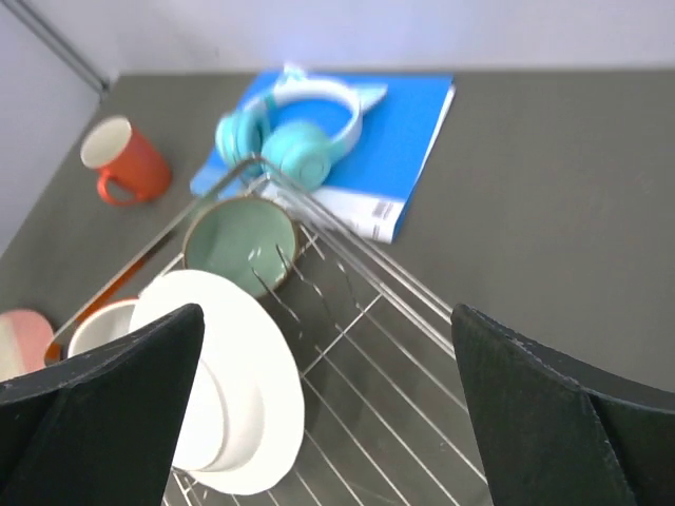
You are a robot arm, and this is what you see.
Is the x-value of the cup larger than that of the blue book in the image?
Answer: no
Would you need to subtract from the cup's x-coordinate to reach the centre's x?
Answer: no
